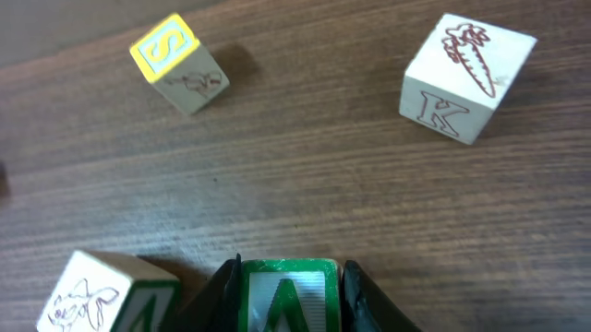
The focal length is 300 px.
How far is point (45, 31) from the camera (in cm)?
22.4
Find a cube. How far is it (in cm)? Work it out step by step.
Pixel: (466, 64)
Edges: (421, 49), (503, 96)
Size in pixels = √((503 − 421)² + (96 − 49)²) = 95 px
Real size ≈ 3.0 cm
Distance = focal length × real size ÷ size in pixels = 300 × 3.0 ÷ 95 = 9.5 cm
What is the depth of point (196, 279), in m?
0.13
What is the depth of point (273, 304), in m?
0.09
